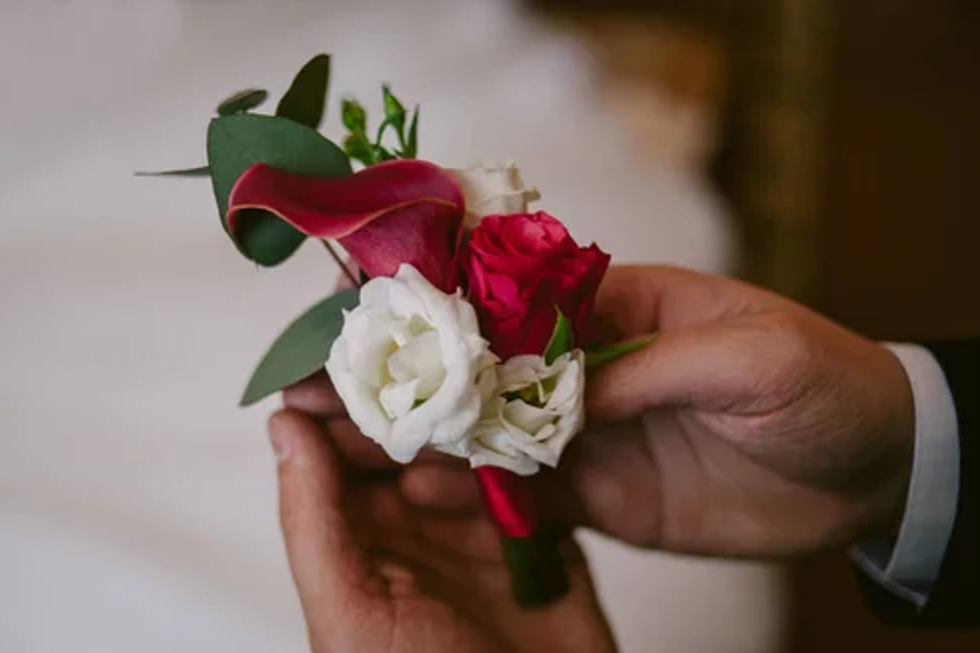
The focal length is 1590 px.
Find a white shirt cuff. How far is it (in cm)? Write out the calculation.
Pixel: (924, 487)
Opposite edges: (906, 599), (930, 353)
Size in the image = sqrt((930 - 906)^2 + (599 - 353)^2) = 247 px
Real size: about 7.7 cm
Depth = focal length * real size / size in the image = 1590 * 7.7 / 247 = 49.6 cm
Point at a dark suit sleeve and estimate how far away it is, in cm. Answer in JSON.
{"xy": [978, 493], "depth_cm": 48.8}
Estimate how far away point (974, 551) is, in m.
0.494
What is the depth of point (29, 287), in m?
0.562
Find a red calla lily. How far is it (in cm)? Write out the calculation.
Pixel: (367, 215)
Opposite edges: (231, 189), (459, 231)
Size in the image = sqrt((459 - 231)^2 + (231 - 189)^2) = 232 px
Real size: about 5.8 cm
Depth = focal length * real size / size in the image = 1590 * 5.8 / 232 = 39.8 cm
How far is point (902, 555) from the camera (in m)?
0.500
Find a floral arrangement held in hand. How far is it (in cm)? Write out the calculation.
Pixel: (419, 299)
Opposite edges: (255, 91), (564, 591)
Size in the image = sqrt((564 - 255)^2 + (591 - 91)^2) = 588 px
Real size: about 14.8 cm
Depth = focal length * real size / size in the image = 1590 * 14.8 / 588 = 40.0 cm
